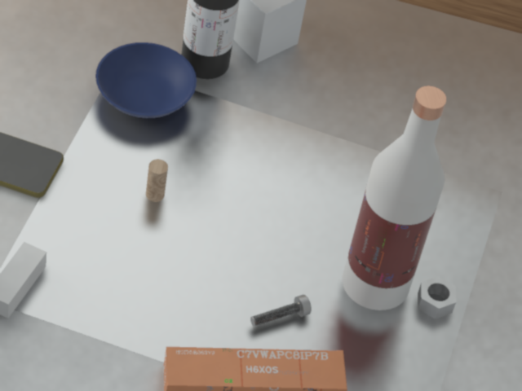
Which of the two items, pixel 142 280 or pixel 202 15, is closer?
pixel 142 280

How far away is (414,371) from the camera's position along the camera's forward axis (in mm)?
1753

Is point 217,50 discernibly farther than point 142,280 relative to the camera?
Yes

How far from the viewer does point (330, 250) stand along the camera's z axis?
72.60 inches

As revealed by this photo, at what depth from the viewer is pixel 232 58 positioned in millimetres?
2018

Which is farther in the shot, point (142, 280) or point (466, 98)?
point (466, 98)

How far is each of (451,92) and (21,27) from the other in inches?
20.98

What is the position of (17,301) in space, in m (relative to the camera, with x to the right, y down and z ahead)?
(-0.257, 0.112, 1.738)

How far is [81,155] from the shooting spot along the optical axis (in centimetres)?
188.8

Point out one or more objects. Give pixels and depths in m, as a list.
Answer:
- cylinder [157, 180]: 1.829 m
- block [19, 276]: 1.736 m

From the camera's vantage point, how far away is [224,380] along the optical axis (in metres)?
1.673

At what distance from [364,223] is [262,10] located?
0.362m

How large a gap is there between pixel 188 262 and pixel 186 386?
18.7 centimetres

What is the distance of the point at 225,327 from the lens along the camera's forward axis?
1.758m

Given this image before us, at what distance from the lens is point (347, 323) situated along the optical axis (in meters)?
1.782

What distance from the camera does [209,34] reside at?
1932 mm

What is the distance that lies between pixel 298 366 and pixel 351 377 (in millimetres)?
72

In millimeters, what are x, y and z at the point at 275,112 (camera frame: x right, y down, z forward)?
(17, -100, 1970)
